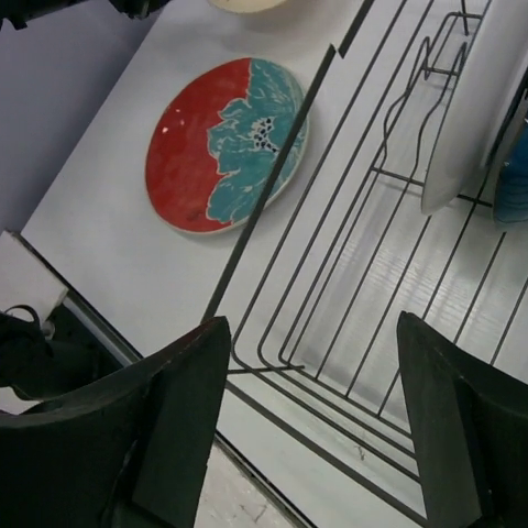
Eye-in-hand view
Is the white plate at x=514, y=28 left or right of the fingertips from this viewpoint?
Right.
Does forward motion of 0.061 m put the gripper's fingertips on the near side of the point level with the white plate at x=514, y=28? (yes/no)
Yes.
